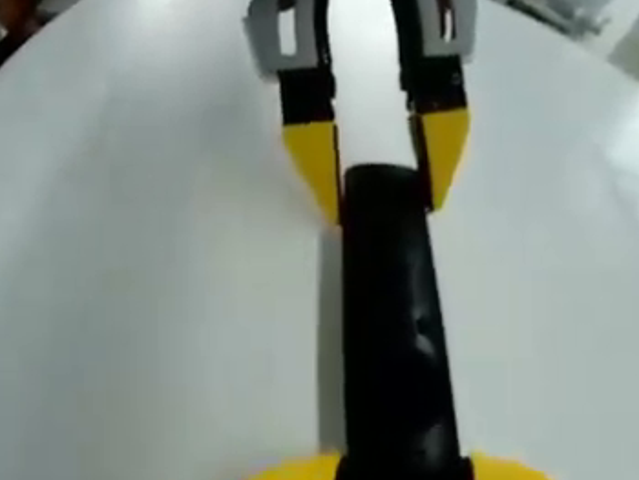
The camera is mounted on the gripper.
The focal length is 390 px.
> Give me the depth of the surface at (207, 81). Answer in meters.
It's about 0.24 meters away.
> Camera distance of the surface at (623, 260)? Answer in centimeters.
Somewhere near 22 centimeters.
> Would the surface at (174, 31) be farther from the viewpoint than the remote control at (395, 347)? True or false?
True
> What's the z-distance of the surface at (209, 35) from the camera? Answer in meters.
About 0.29 meters.
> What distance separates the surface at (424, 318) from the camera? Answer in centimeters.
About 13 centimeters from the camera.
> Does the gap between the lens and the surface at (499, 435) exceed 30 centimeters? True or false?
False
